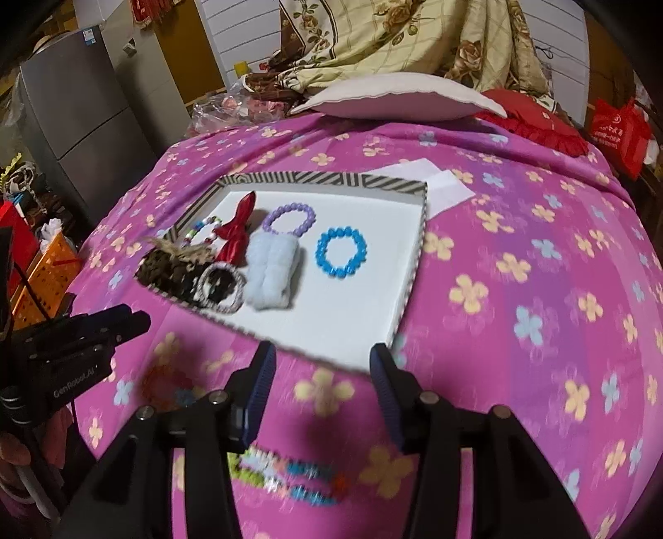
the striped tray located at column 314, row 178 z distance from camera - 327 millimetres
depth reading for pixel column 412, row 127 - 393 millimetres
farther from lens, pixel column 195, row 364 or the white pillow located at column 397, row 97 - the white pillow located at column 397, row 97
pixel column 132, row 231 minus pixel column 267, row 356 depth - 313 millimetres
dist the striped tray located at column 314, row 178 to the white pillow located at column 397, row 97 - 261 millimetres
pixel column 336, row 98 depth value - 395 millimetres
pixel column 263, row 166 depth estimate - 432 millimetres
